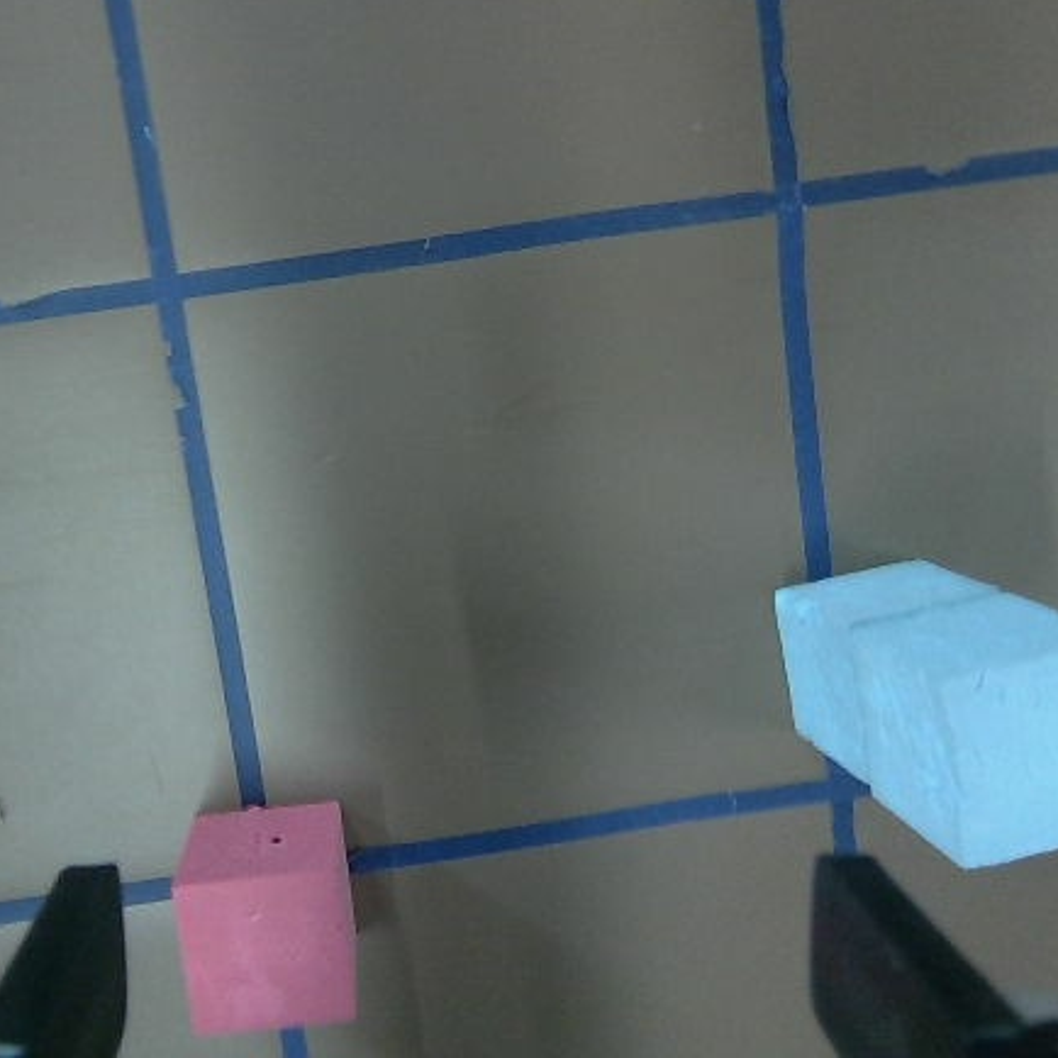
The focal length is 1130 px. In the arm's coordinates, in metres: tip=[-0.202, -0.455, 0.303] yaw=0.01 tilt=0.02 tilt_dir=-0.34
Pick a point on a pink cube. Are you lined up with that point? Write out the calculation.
Pink cube: pixel (264, 912)
Where the gripper would land: (389, 532)
Gap right in the image ≈ -0.050 m
Gap up in the image ≈ -0.135 m
Image right, in the arm's axes = (cos(yaw), sin(yaw)) = (cos(0.01), sin(0.01)) = (1.000, 0.010)
Image up, in the arm's axes = (-sin(yaw), cos(yaw)) = (-0.010, 1.000)
Move = gap right · image right + gap up · image up = -0.050 · (1.000, 0.010) + (-0.135) · (-0.010, 1.000) = (-0.049, -0.136) m
Goal = tip + move = (-0.202, -0.455) + (-0.049, -0.136) = (-0.251, -0.591) m
Distance to move = √((-0.049)² + (-0.136)²) = 0.145 m
Lined up (within 0.02 m)? 0.145 ≥ 0.02, so no
